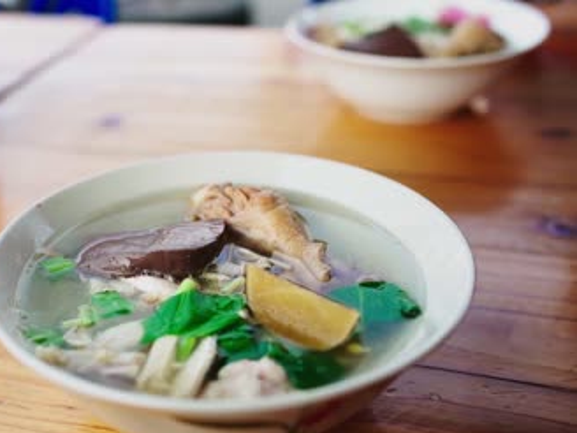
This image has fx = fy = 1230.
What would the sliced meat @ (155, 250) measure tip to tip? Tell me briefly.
Approximately 2.5 inches.

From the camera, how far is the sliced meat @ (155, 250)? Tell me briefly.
Estimated at 20.6 inches.

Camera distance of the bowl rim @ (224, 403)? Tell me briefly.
Maybe 16.5 inches.

